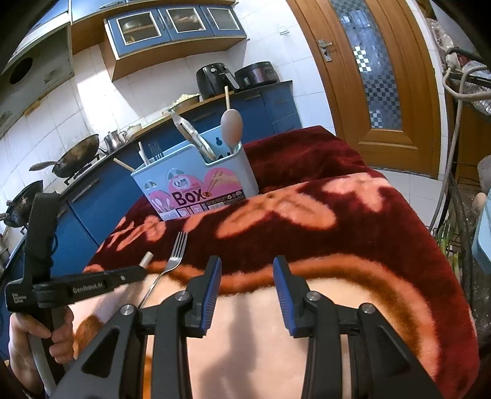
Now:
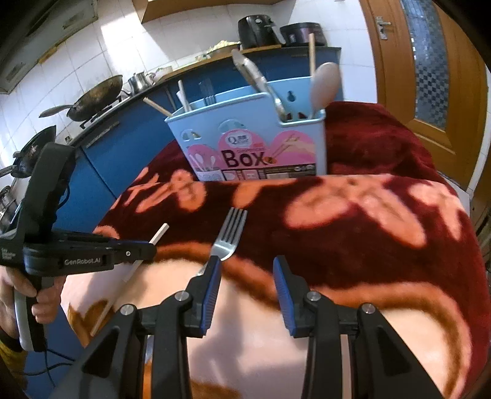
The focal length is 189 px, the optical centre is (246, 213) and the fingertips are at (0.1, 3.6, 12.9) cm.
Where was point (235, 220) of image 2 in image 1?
[180, 241]
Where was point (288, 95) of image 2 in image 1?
[216, 140]
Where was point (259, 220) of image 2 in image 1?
[199, 239]
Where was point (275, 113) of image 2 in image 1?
[201, 157]
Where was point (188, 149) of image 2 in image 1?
[150, 195]
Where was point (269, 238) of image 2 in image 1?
[203, 249]
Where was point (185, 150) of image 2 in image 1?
[148, 197]
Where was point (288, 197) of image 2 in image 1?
[220, 219]
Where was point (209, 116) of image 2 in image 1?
[159, 168]
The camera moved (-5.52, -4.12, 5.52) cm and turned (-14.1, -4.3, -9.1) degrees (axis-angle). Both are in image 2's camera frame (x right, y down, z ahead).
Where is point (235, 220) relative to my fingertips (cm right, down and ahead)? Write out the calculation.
In image 1: (180, 241)
Lens distortion: too large to triangulate
Estimated depth ~ 18.2 cm
Right of the camera = (x - centre x) * depth / focal length = (235 - 246) * 18.2 / 189 = -1.1 cm
Down from the camera = (y - centre y) * depth / focal length = (220 - 213) * 18.2 / 189 = 0.7 cm
Offset = (right, down, depth) - fingertips = (-1.1, 0.7, 18.2) - (0.1, 3.6, 12.9) = (-1.2, -2.9, 5.3) cm
Between the fingers? no
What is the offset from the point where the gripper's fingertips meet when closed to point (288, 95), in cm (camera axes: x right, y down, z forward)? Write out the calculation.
In image 1: (216, 140)
Lens distortion: too large to triangulate
Estimated depth ~ 19.6 cm
Right of the camera ~ 5.3 cm
Down from the camera ~ -14.6 cm
Offset = (right, down, depth) - fingertips = (5.3, -14.6, 19.6) - (0.1, 3.6, 12.9) = (5.2, -18.2, 6.7) cm
Between the fingers? no
